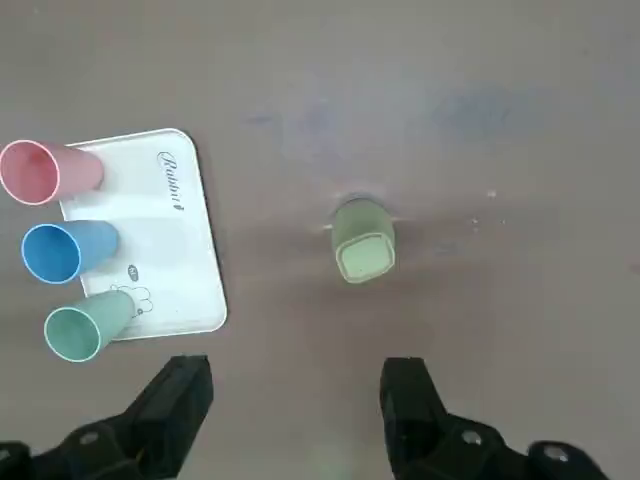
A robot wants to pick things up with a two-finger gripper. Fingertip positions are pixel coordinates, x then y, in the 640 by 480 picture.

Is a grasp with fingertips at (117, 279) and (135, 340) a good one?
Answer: No

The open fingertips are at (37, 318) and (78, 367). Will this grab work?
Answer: No

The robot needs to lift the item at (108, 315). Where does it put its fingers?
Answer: [[67, 299], [107, 351]]

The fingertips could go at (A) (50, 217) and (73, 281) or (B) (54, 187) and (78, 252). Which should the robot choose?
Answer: A

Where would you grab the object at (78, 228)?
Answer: [[53, 217], [81, 280]]

